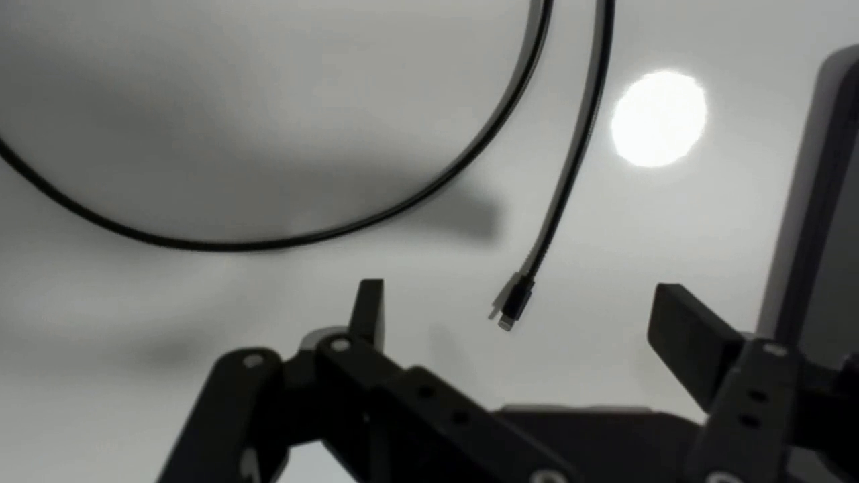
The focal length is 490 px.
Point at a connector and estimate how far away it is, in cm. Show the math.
Location: (520, 292)
Edges: (503, 328), (527, 277)
Span in the image = √((527 - 503)² + (328 - 277)²) = 56 px
Real span ≈ 2.6 cm
Depth = focal length × real span / span in the image = 490 × 2.6 / 56 = 22.8 cm
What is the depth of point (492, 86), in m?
0.189
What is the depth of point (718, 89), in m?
0.201
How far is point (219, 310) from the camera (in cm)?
20.9
